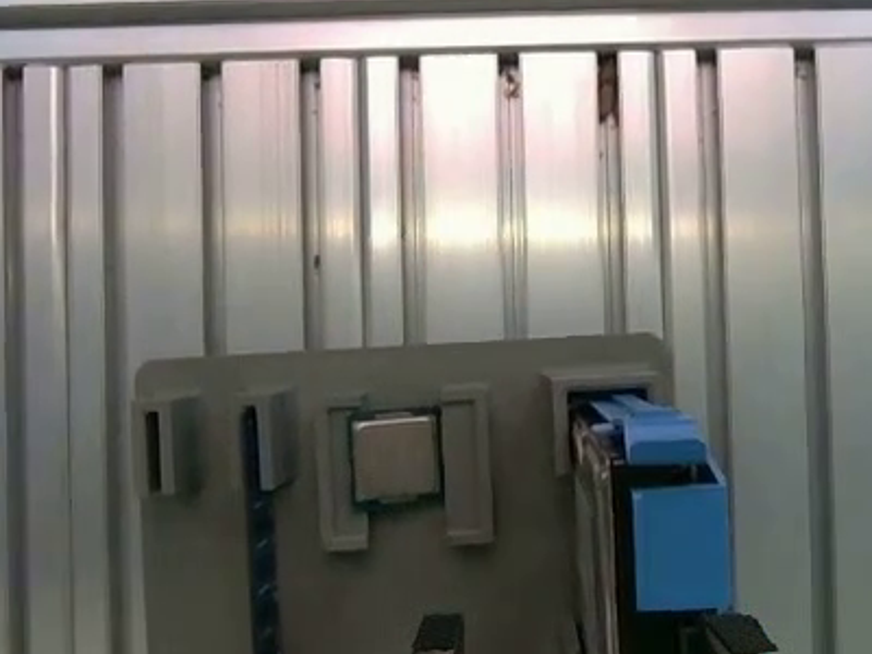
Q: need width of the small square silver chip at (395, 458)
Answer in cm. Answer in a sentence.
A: A grasp on the small square silver chip at (395, 458) requires a jaw opening of about 3 cm.
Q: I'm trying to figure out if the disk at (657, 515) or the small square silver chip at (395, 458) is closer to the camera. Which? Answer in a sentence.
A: In this photo, of the disk at (657, 515) and the small square silver chip at (395, 458), the one closer to the camera is the disk.
